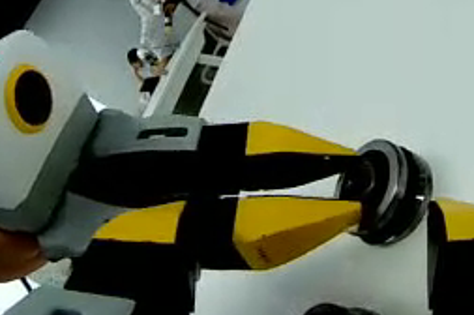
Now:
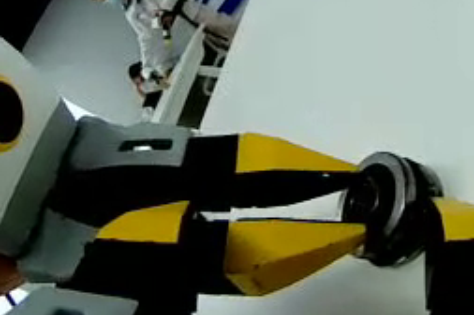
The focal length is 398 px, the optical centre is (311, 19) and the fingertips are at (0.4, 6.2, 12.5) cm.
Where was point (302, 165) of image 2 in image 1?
[306, 149]
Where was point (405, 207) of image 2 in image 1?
[398, 190]
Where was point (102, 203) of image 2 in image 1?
[120, 185]
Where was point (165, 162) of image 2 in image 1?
[181, 147]
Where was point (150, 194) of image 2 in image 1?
[165, 177]
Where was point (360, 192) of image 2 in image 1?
[357, 173]
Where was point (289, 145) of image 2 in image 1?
[295, 132]
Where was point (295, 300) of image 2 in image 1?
[294, 273]
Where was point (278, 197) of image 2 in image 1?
[283, 180]
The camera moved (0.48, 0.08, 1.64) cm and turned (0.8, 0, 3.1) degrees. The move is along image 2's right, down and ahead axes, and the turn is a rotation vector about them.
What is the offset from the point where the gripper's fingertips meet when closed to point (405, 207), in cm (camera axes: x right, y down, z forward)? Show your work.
Same point in image 1: (398, 190)
Lens distortion: too large to triangulate
Depth ~ 11.7 cm
Right of the camera ~ 3.1 cm
Down from the camera ~ 6.1 cm
Offset = (right, down, depth) - fingertips = (3.1, 6.1, 11.7) - (0.4, 6.2, 12.5) = (2.7, -0.1, -0.8) cm
Between the fingers? maybe
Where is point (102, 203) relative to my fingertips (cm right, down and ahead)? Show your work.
Same point in image 1: (120, 185)
Lens distortion: too large to triangulate
Depth ~ 13.9 cm
Right of the camera ~ -8.9 cm
Down from the camera ~ 7.8 cm
Offset = (right, down, depth) - fingertips = (-8.9, 7.8, 13.9) - (0.4, 6.2, 12.5) = (-9.3, 1.6, 1.4) cm
Between the fingers? no
